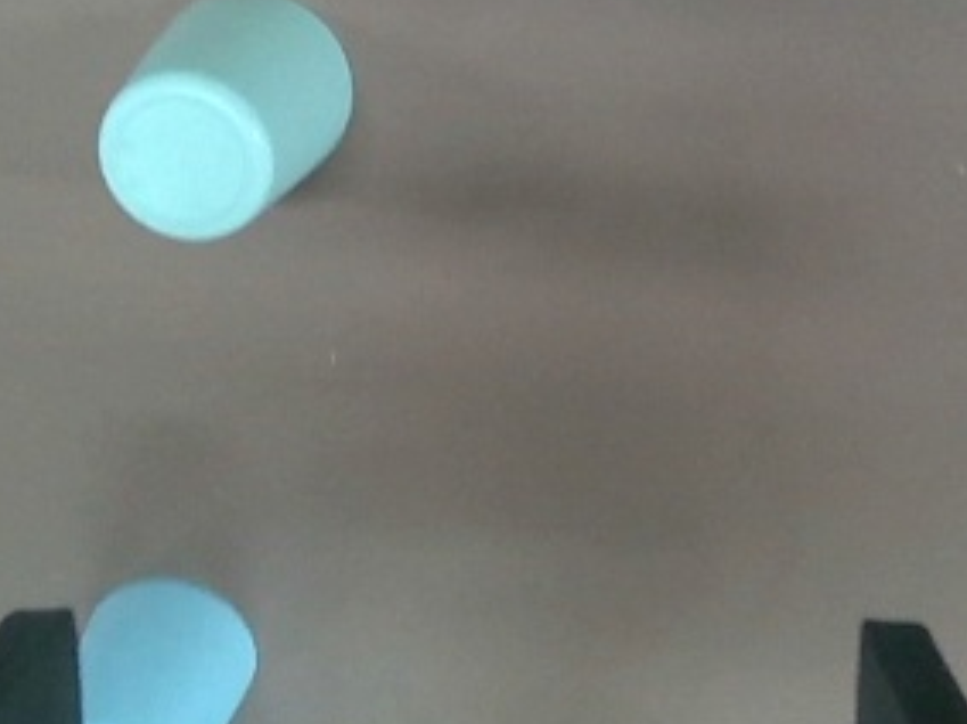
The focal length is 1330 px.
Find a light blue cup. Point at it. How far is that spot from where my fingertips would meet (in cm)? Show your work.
Where the fingertips would meet: pixel (482, 650), depth ≈ 16.4 cm
Light blue cup: pixel (237, 104), depth ≈ 40.8 cm
Forward = object depth - fingertip depth = 40.8 - 16.4 = 24.4 cm
Right of the fingertips ≈ -9.1 cm
Down from the fingertips ≈ -8.0 cm
Total distance = sqrt(forward^2 + right^2 + down^2) = sqrt(24.4^2 + (-9.1)^2 + (-8.0)^2) = 27.2 cm
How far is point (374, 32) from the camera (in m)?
0.485
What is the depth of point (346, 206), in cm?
50.8
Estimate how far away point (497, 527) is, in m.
0.554
